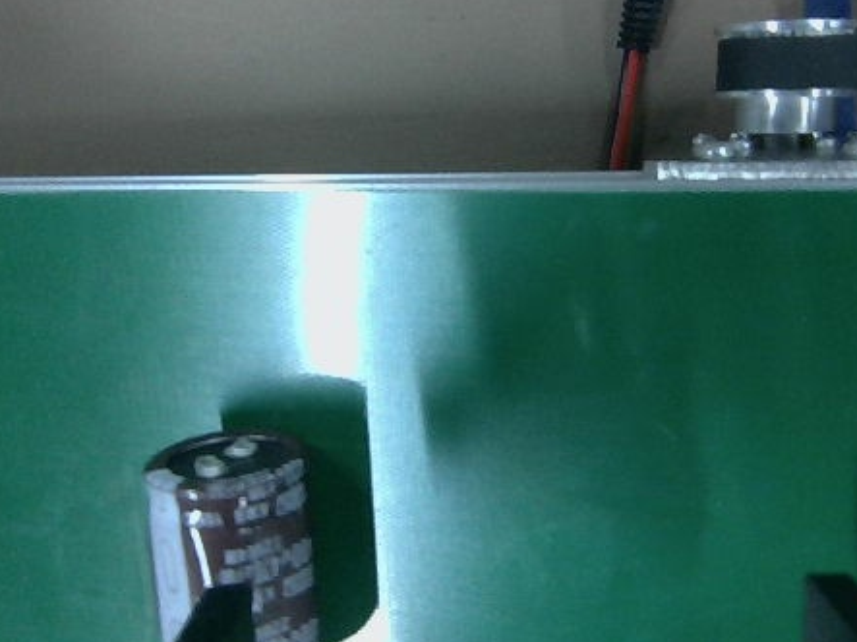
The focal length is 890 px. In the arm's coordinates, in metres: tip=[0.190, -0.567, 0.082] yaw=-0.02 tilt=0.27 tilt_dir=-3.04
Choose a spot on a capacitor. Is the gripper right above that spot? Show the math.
Capacitor: at (229, 526)
Where the gripper would land: (539, 556)
Offset right in the picture ≈ -0.055 m
Offset up in the picture ≈ 0.009 m
Picture right, in the arm's axes = (cos(yaw), sin(yaw)) = (cos(-0.02), sin(-0.02)) = (1.000, -0.020)
Picture up, in the arm's axes = (-sin(yaw), cos(yaw)) = (0.020, 1.000)
Move = offset right × picture right + offset up × picture up = -0.055 × (1.000, -0.020) + 0.009 × (0.020, 1.000) = (-0.055, 0.010) m
Target = tip + move = (0.190, -0.567) + (-0.055, 0.010) = (0.135, -0.557) m
Length of the move = √((-0.055)² + 0.010²) = 0.056 m
Lined up (within 0.02 m)? 0.056 ≥ 0.02, so no
